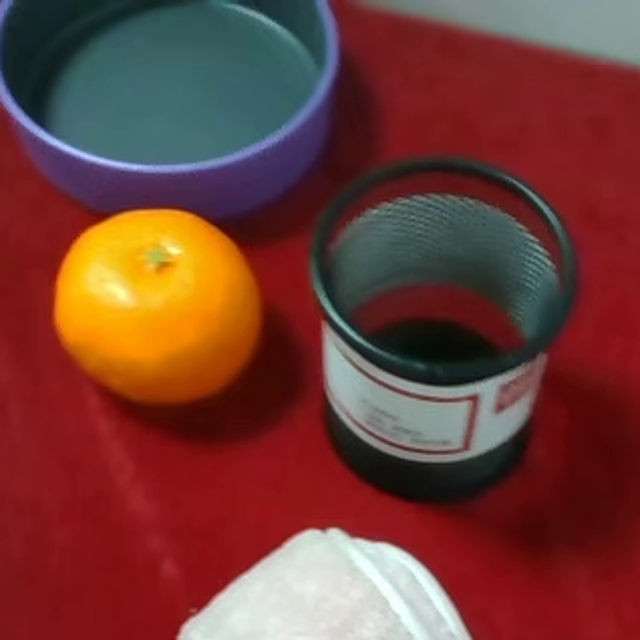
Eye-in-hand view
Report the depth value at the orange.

About 43.3 centimeters

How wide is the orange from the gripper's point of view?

About 7.4 centimeters

